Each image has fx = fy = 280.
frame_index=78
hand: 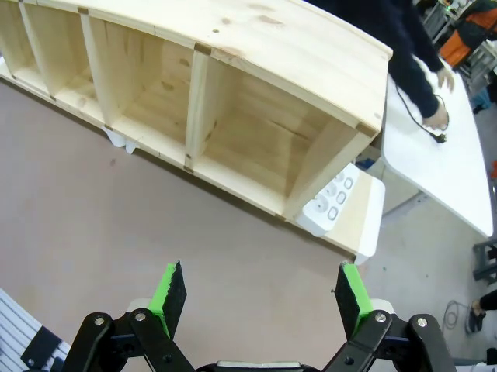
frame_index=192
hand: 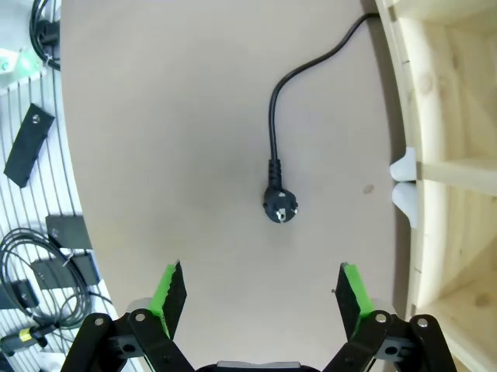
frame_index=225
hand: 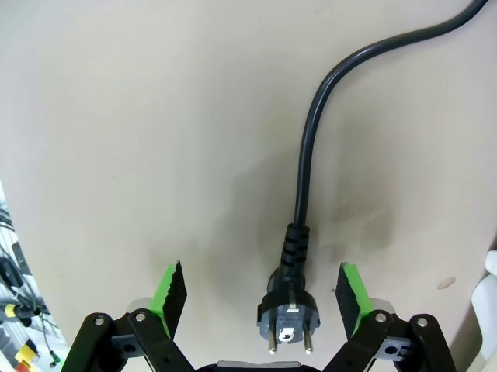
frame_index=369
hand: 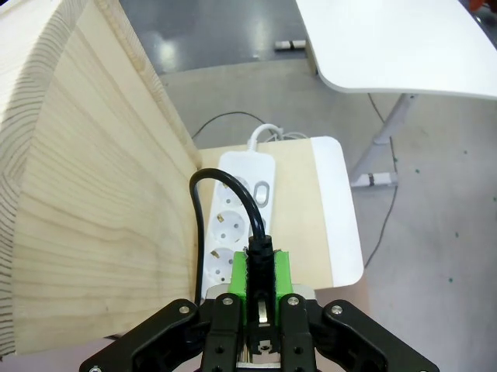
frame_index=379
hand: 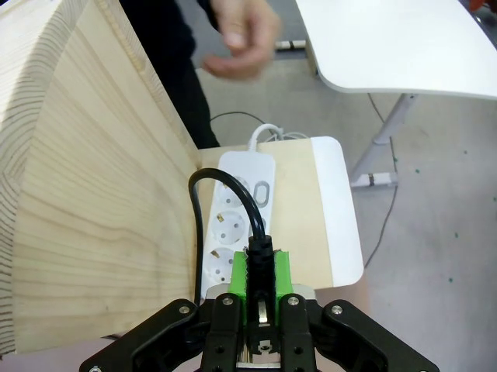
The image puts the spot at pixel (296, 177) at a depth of 364 millimetres.
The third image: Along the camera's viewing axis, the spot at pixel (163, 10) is 125 millimetres out.
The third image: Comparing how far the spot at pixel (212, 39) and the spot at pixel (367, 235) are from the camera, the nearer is the spot at pixel (212, 39).
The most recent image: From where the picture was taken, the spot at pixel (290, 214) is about 348 millimetres away.
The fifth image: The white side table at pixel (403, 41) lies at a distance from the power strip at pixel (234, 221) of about 580 millimetres.
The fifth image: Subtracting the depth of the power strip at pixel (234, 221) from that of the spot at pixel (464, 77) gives 174 millimetres.
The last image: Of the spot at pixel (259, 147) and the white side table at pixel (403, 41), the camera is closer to the spot at pixel (259, 147).
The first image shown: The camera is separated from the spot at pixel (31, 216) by 447 millimetres.
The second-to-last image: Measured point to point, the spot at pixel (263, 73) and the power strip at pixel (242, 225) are 1531 millimetres apart.
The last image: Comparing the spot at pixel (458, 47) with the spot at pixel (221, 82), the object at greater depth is the spot at pixel (221, 82).
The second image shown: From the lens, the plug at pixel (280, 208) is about 289 millimetres away.
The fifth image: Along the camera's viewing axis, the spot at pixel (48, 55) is 91 millimetres out.
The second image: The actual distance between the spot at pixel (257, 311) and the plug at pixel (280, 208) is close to 154 millimetres.
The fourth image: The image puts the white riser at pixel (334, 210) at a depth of 345 millimetres.
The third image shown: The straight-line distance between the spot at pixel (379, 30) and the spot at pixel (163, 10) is 115 millimetres.
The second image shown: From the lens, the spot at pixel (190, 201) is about 314 millimetres away.
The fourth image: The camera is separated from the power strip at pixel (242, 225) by 309 millimetres.
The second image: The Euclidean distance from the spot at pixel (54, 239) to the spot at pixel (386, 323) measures 532 millimetres.
